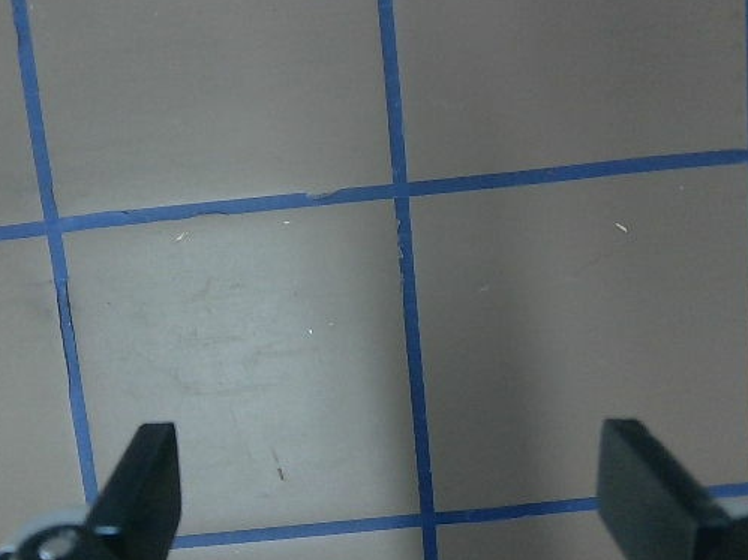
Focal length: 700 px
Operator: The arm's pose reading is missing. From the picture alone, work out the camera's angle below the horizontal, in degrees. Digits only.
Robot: 81
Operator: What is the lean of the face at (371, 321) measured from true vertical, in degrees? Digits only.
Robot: 90
